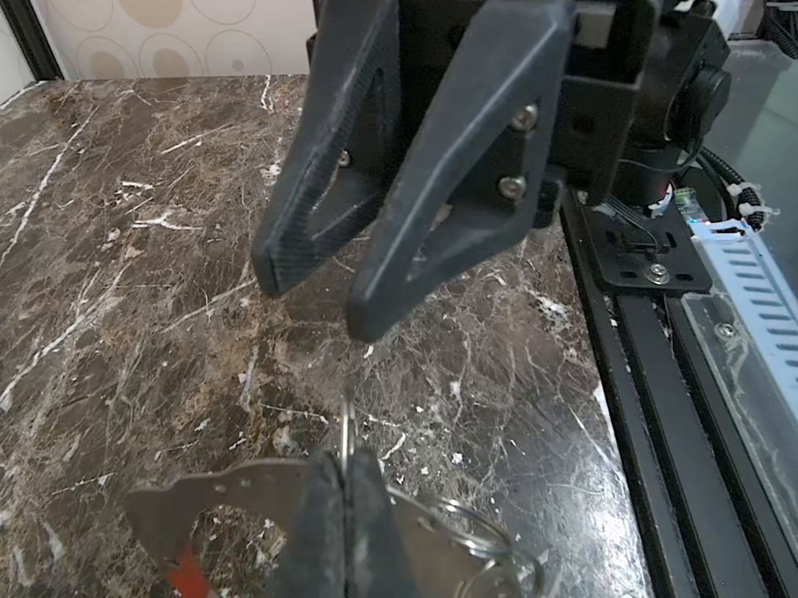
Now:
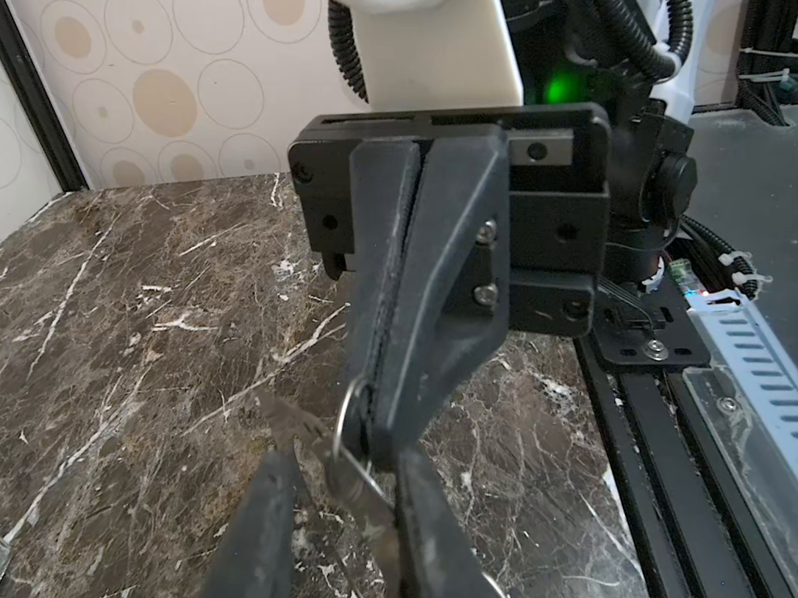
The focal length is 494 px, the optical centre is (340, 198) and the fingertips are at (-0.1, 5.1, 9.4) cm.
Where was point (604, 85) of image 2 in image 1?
out of view
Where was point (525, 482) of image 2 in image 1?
[515, 394]
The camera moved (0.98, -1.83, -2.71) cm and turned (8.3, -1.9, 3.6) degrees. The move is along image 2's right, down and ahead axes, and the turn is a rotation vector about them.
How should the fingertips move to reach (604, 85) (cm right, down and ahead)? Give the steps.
In image 1: out of view, so can't triangulate
Estimated depth ≈ 24.1 cm
Right of the camera ≈ 12.9 cm
Down from the camera ≈ -5.2 cm
From the fingertips = (right, down, depth) - fingertips = (12.9, -5.2, 24.1) - (-0.1, 5.1, 9.4) = (13.0, -10.3, 14.7) cm
Between the fingers? no
